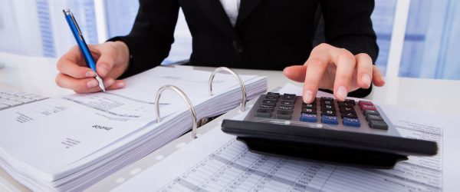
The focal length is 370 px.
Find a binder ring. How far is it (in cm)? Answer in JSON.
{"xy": [186, 100], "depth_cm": 32.6}
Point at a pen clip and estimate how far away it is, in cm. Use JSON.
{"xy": [73, 20], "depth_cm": 47.6}
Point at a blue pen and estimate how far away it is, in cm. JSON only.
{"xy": [82, 44], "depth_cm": 47.5}
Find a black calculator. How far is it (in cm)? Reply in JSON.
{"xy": [324, 132], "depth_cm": 24.5}
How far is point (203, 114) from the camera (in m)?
0.375
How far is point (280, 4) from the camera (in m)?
0.671
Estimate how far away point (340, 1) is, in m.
0.634
